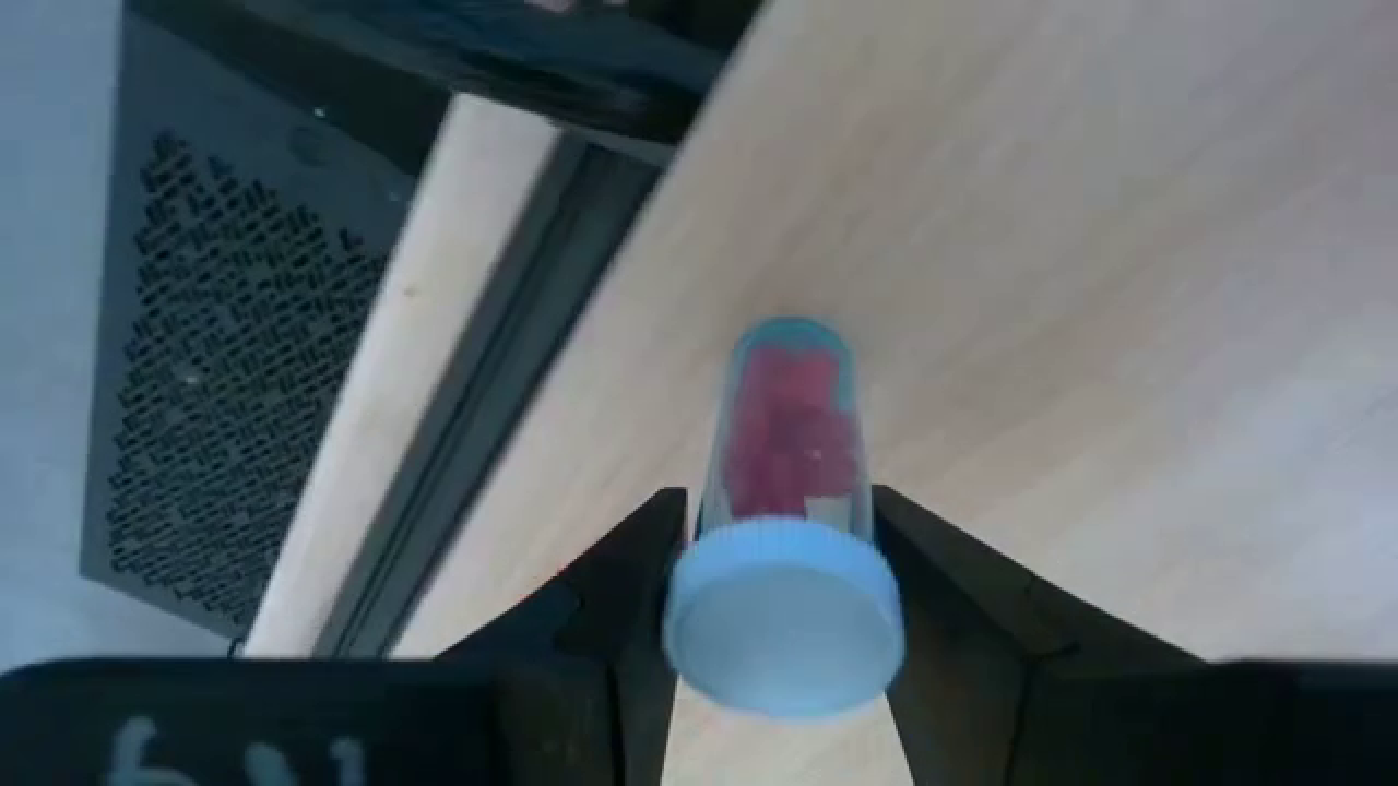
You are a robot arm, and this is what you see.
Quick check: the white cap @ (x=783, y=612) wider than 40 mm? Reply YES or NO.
NO
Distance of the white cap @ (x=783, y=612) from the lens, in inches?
about 3 in
